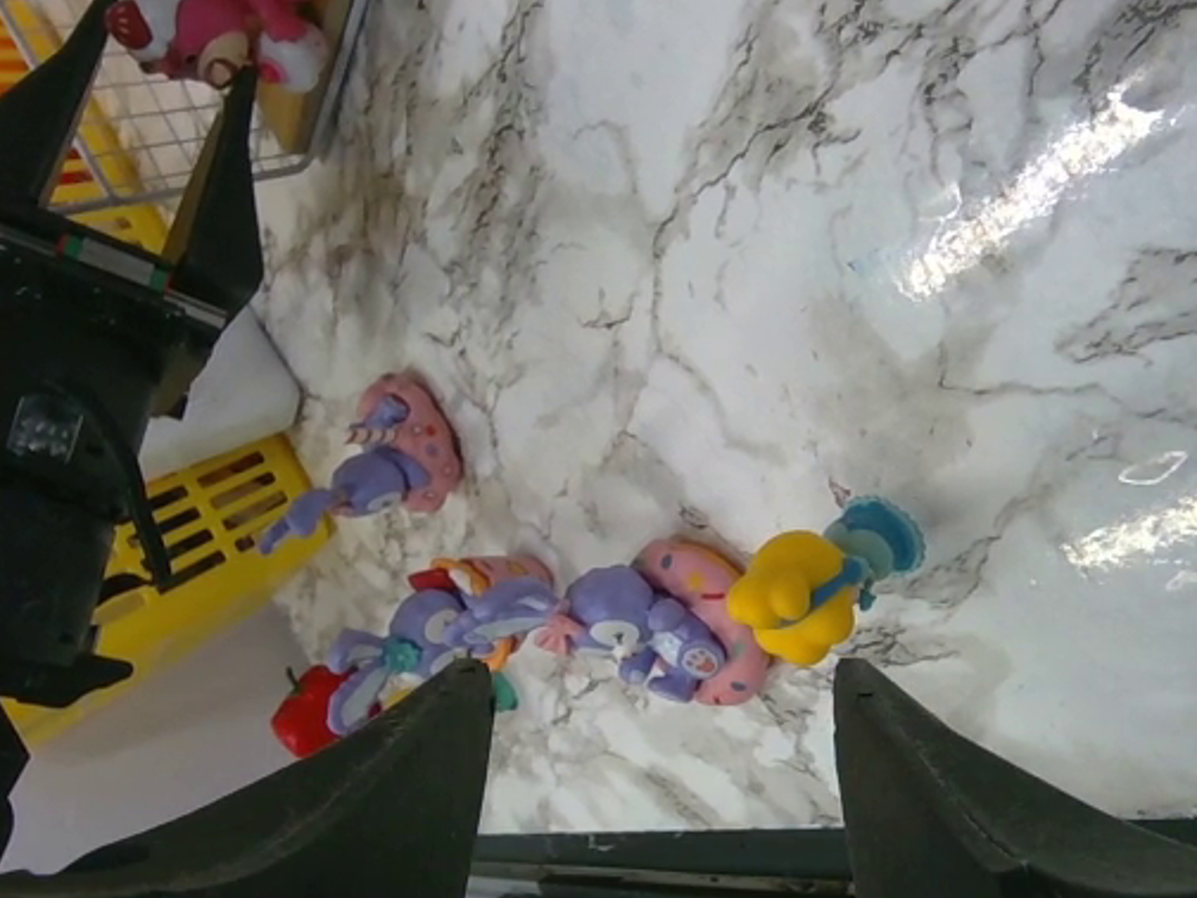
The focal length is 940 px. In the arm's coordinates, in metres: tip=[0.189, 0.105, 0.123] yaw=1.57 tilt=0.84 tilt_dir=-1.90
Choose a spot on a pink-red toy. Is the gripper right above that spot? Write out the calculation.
Pink-red toy: at (186, 27)
Spot straight below the gripper: (1025, 436)
Offset right in the picture ≈ -0.267 m
Offset up in the picture ≈ 0.069 m
Picture right, in the arm's axes = (cos(yaw), sin(yaw)) = (cos(1.57), sin(1.57)) = (0.001, 1.000)
Picture up, in the arm's axes = (-sin(yaw), cos(yaw)) = (-1.000, 0.001)
Move = offset right × picture right + offset up × picture up = -0.267 × (0.001, 1.000) + 0.069 × (-1.000, 0.001) = (-0.069, -0.267) m
New position = tip + move = (0.189, 0.105) + (-0.069, -0.267) = (0.120, -0.162) m
Distance to move = √((-0.069)² + (-0.267)²) = 0.276 m
Lined up (within 0.02 m)? 0.276 ≥ 0.02, so no
